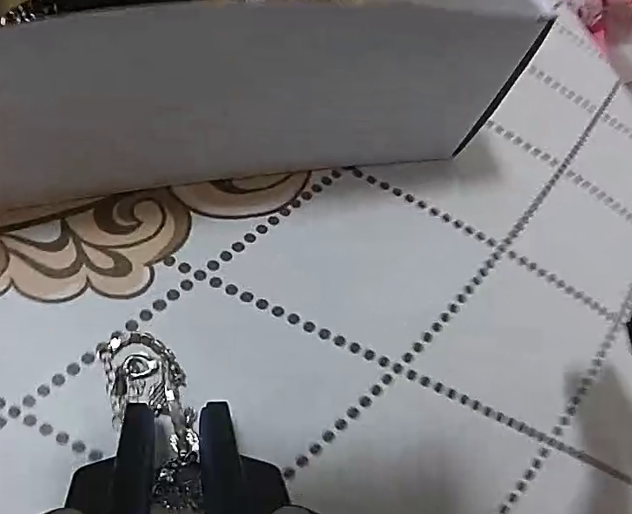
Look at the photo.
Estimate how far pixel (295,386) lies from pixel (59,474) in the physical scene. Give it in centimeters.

6.7 centimeters

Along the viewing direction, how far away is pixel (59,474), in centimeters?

11.3 centimeters

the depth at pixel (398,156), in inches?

7.2 inches

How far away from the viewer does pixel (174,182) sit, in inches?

6.1 inches

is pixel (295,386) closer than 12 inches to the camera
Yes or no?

yes

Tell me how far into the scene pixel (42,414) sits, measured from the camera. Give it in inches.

4.7 inches

